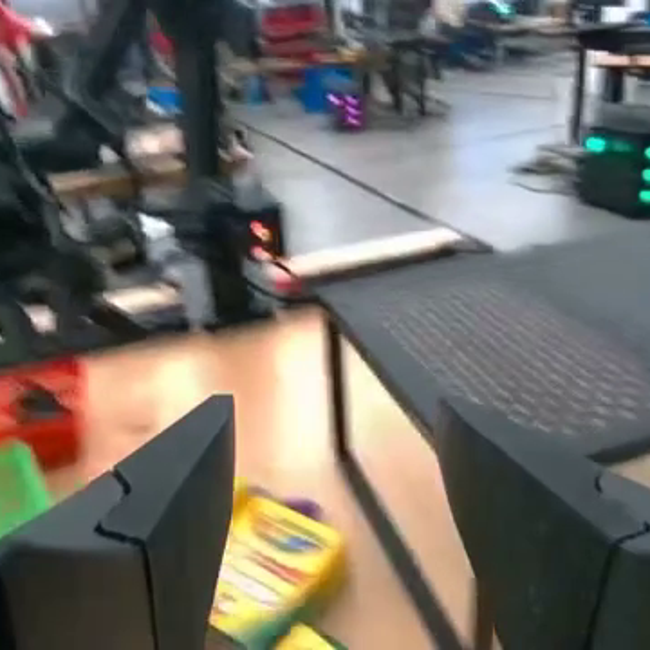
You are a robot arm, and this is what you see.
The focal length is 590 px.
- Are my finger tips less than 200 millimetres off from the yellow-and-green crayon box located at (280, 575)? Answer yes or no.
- no
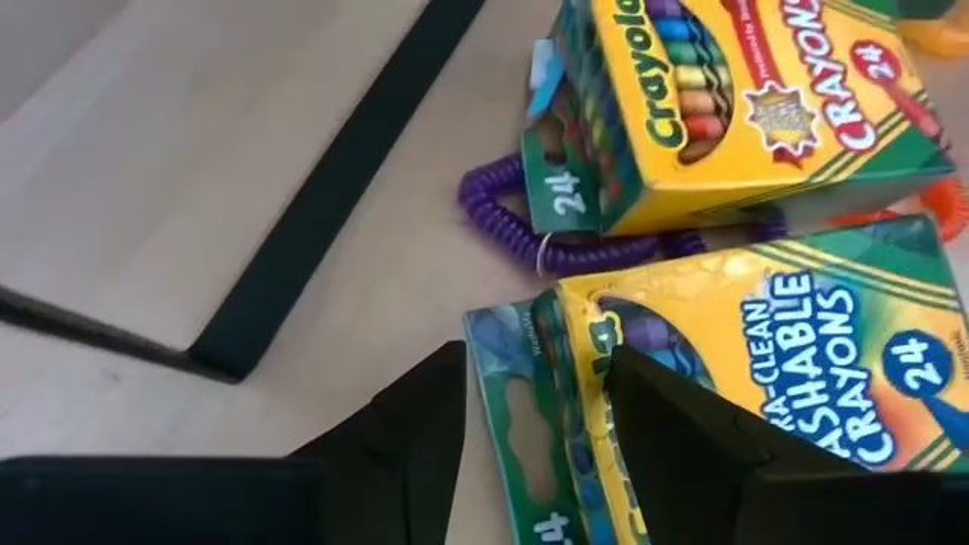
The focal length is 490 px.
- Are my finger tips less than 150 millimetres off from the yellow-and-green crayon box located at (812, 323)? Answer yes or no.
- yes
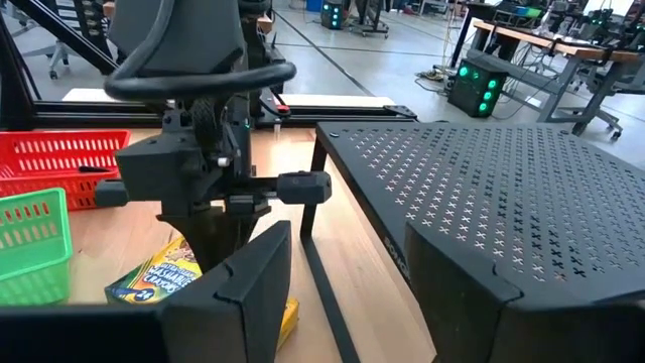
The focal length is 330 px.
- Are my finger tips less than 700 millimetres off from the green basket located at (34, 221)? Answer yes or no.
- yes
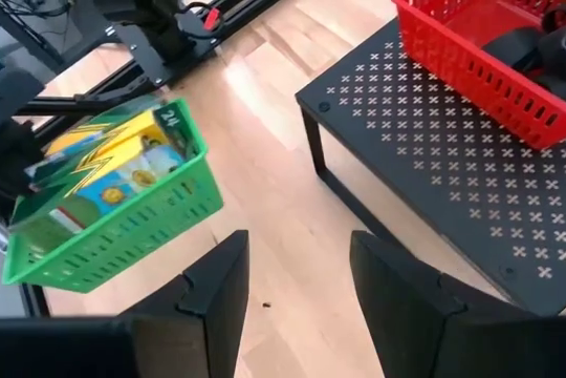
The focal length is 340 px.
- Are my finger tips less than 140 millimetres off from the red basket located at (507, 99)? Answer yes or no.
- no
